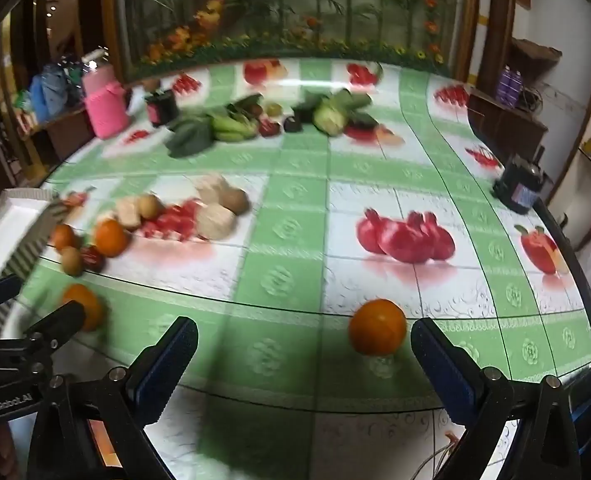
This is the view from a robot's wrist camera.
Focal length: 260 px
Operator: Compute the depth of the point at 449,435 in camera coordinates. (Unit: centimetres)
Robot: The camera is 8.3 centimetres from the point at 449,435.
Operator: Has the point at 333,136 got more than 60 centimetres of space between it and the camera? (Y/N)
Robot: N
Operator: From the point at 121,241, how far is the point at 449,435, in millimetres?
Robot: I get 257 millimetres.
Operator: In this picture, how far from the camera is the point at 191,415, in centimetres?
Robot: 9.9 centimetres from the camera.
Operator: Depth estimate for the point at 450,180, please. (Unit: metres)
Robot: That's 0.224 metres.
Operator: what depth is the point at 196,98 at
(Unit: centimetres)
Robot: Its depth is about 44.0 centimetres.
